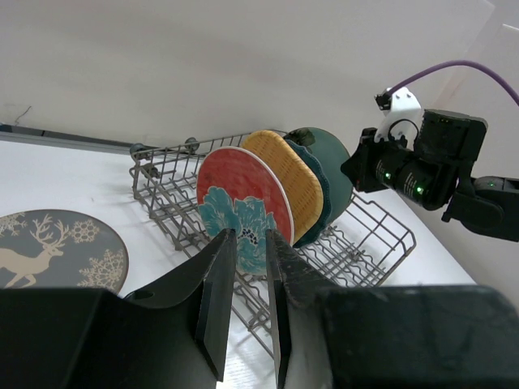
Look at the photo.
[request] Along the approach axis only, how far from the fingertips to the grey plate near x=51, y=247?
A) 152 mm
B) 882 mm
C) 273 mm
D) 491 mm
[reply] A) 152 mm
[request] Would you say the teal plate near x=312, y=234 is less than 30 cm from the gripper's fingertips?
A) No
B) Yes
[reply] A) No
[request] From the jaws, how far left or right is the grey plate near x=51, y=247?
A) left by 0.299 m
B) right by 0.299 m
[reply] A) left by 0.299 m
